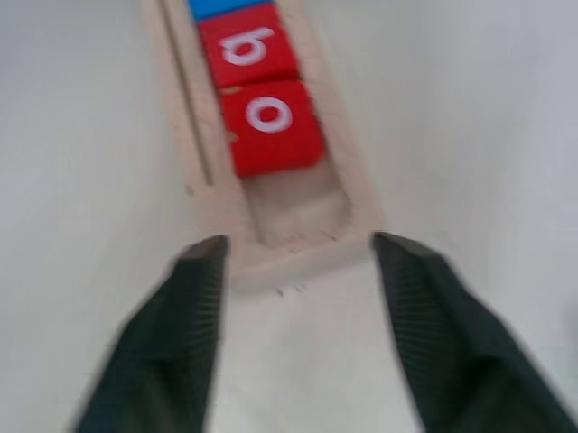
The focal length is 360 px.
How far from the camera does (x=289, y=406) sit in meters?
0.127

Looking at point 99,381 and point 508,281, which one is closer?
point 99,381

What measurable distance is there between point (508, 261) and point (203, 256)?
0.121 meters

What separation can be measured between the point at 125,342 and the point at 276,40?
0.118 metres

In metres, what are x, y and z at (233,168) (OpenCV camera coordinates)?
(-0.018, -0.017, 0.126)

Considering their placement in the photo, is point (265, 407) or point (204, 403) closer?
point (204, 403)

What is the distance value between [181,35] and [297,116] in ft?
0.206

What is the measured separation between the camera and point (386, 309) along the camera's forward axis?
0.301ft

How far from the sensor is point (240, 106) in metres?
0.129

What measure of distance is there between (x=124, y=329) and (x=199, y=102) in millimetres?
95

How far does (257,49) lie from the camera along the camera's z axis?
0.134 meters

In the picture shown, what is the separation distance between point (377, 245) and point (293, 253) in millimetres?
37

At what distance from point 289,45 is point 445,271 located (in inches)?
4.09

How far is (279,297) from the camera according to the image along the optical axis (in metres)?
0.134

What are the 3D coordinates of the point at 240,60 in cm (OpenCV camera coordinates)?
(-1.6, -5.8, 13.3)

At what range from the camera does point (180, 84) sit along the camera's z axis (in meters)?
0.140

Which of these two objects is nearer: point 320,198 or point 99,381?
point 99,381

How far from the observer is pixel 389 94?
15.6 cm

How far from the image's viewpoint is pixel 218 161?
0.130m

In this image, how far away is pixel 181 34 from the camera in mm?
144

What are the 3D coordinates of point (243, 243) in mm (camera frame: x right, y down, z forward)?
(-14, 9, 124)
